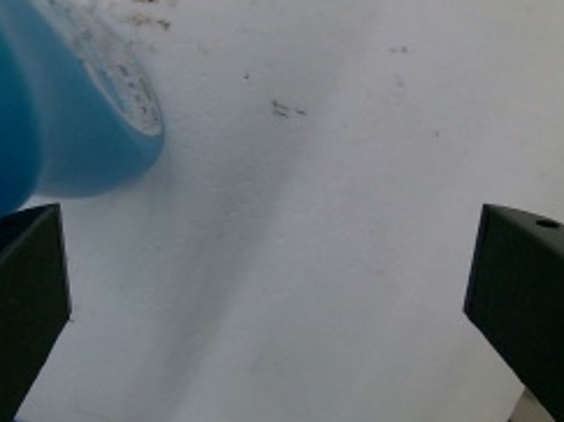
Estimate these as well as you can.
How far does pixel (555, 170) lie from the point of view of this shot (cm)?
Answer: 24.9 centimeters.
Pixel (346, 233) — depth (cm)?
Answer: 24.4 centimeters.
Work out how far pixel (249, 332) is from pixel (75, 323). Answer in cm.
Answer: 8.7 centimeters.
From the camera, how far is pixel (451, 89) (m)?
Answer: 0.241 meters.
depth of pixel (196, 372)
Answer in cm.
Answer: 24.6 centimeters.
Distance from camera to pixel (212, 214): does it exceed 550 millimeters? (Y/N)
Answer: N.
